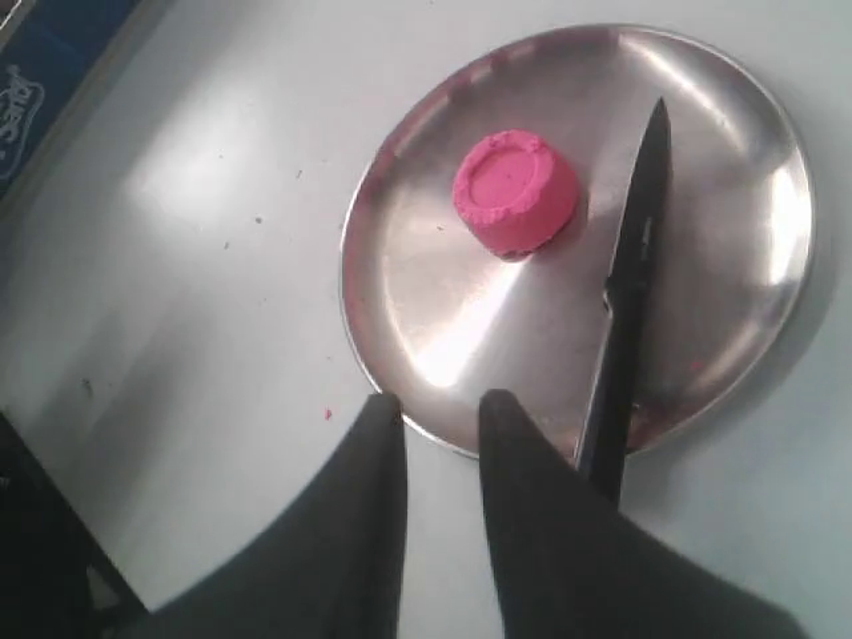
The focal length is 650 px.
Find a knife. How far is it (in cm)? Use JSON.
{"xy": [602, 453], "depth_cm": 29.4}
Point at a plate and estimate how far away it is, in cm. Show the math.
Pixel: (450, 322)
Opposite edges: (344, 233), (811, 249)
Span in the image = √((811 - 344)² + (249 - 233)²) = 467 px
Physical span ≈ 26.1 cm
Distance = focal length × physical span / span in the image = 650 × 26.1 / 467 = 36.3 cm
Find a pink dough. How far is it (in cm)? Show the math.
Pixel: (515, 192)
Opposite edges: (471, 149), (555, 233)
Span in the image = √((555 - 471)² + (233 - 149)²) = 119 px
Physical span ≈ 6.8 cm
Distance = focal length × physical span / span in the image = 650 × 6.8 / 119 = 37.1 cm
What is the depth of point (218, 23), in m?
0.598
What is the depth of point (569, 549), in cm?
7.1
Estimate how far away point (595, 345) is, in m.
0.342
